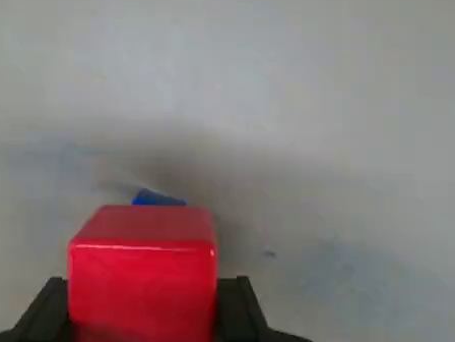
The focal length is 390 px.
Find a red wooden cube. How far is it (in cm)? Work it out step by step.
Position in the image: (142, 291)
Endpoints: (67, 282), (217, 286)
Size in pixels = √((217 - 67)² + (286 - 282)²) = 150 px
Real size ≈ 4.5 cm
Depth = focal length × real size / size in pixels = 390 × 4.5 / 150 = 11.7 cm
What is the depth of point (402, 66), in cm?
24.2
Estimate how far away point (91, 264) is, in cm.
11.6
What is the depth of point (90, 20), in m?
0.244
